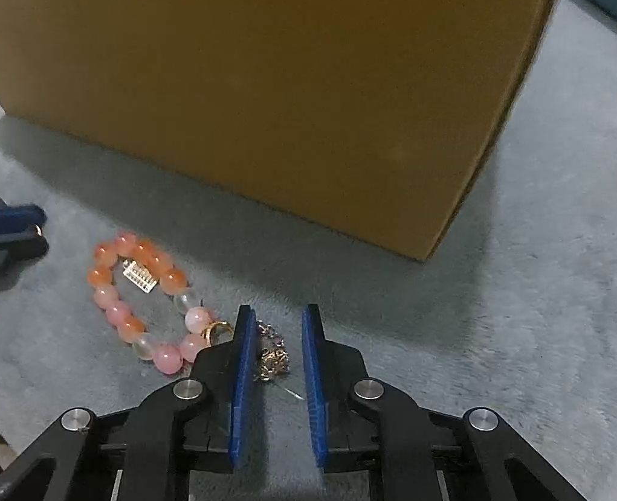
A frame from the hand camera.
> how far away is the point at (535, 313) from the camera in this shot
~12 centimeters
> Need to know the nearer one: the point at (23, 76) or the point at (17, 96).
the point at (23, 76)
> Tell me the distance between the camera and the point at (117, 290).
~13 centimeters
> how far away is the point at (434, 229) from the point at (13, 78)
~21 centimeters
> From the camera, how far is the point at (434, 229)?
~11 centimeters
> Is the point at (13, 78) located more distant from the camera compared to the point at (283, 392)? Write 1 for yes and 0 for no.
1
